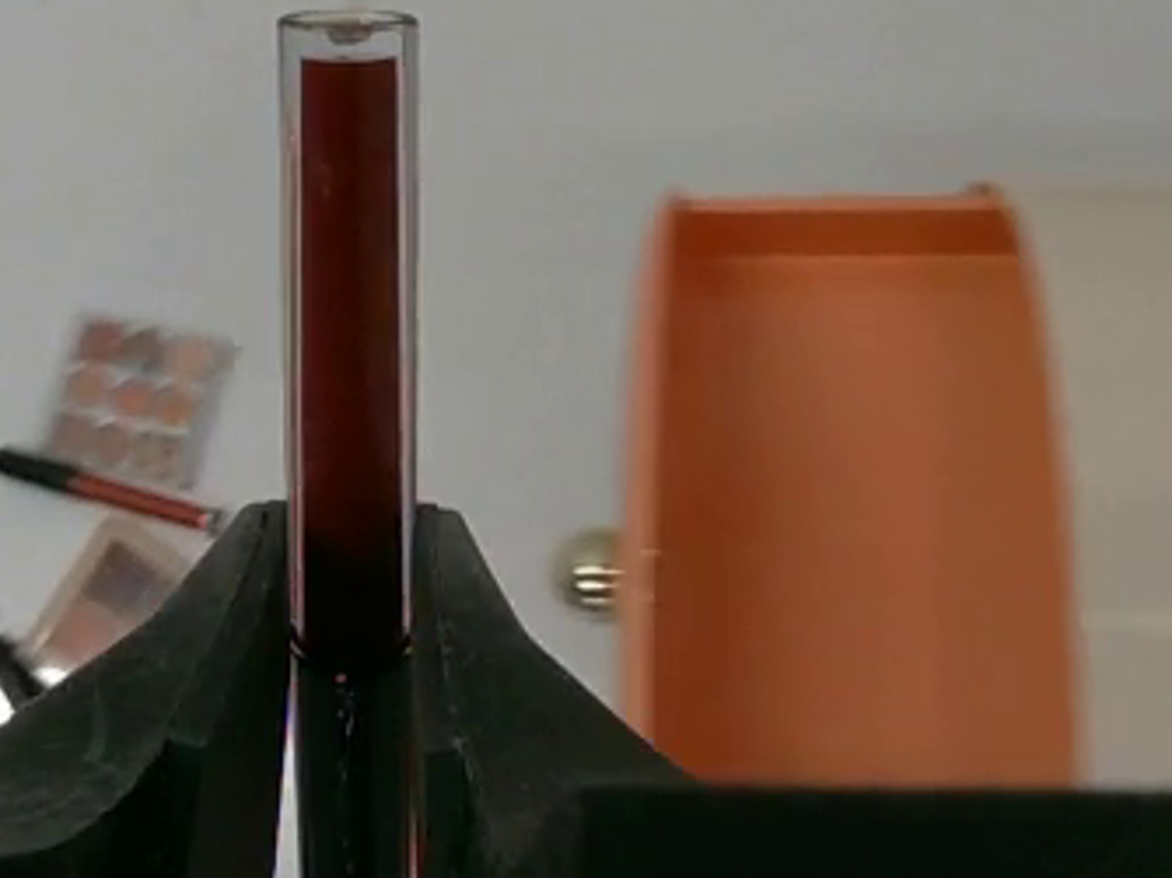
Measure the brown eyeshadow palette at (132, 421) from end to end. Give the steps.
Real size ≈ 6.6 cm
Endpoints: (119, 477), (156, 327)
Apparent size = sqrt((156 - 119)^2 + (477 - 327)^2) = 154 px
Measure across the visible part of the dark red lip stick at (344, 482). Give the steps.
Real size ≈ 1.2 cm
Endpoints: (292, 482), (411, 482)
Apparent size = 411 - 292 = 119 px
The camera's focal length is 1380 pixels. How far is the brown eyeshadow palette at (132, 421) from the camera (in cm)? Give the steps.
Distance = focal length * real size / apparent size = 1380 * 6.6 / 154 = 59.1 cm
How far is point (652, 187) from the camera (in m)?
0.57
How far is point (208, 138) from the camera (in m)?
0.62
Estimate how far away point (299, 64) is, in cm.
12.6
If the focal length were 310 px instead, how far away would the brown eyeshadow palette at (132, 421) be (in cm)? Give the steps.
Distance = focal length * real size / apparent size = 310 * 6.6 / 154 = 13.3 cm
